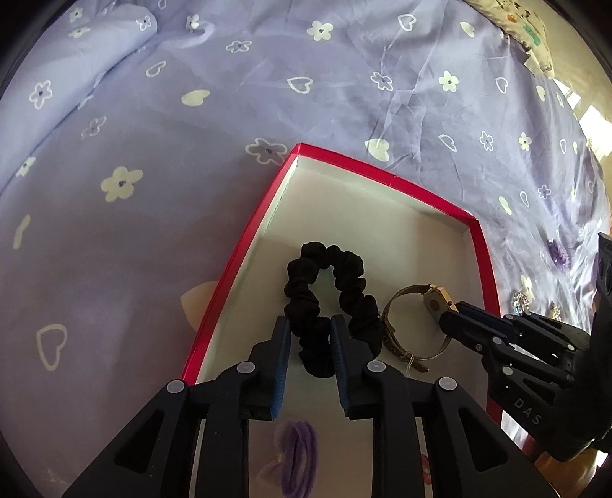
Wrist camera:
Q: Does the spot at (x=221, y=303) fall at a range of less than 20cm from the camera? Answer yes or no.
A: yes
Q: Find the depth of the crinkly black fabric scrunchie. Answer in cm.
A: Its depth is about 15.7cm.
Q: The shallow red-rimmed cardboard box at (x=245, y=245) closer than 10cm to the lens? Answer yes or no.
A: no
